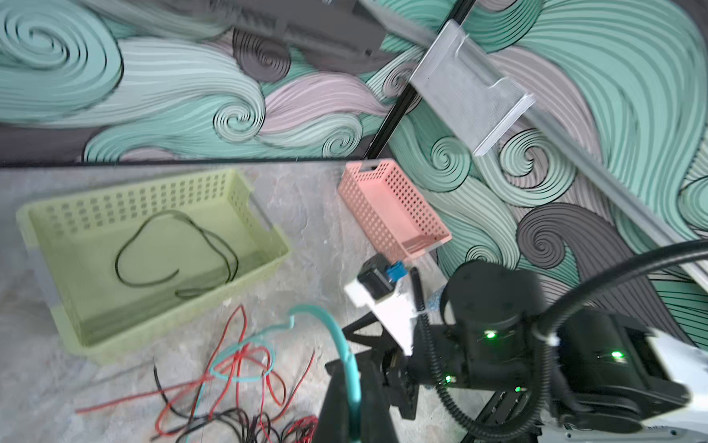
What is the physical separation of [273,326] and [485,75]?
66.5cm

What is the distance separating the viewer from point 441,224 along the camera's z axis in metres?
0.766

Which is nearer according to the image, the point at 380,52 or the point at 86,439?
the point at 86,439

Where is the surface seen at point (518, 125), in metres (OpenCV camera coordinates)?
(0.392, -0.215, 0.642)

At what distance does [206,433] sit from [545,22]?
36.48 inches

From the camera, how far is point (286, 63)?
0.582 meters

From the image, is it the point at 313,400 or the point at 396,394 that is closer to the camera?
the point at 396,394

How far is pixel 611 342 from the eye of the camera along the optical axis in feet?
0.710

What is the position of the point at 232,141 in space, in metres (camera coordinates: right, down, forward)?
(-0.294, -0.181, 0.652)

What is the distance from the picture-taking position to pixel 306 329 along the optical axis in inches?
19.60

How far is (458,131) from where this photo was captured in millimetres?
660

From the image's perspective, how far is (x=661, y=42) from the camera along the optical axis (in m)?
0.471

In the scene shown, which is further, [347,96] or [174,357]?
[347,96]

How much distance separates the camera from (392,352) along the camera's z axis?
0.899 ft

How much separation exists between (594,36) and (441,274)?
583mm

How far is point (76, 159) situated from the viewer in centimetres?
50.2

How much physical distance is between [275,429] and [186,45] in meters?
0.597

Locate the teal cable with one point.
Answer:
(344, 350)
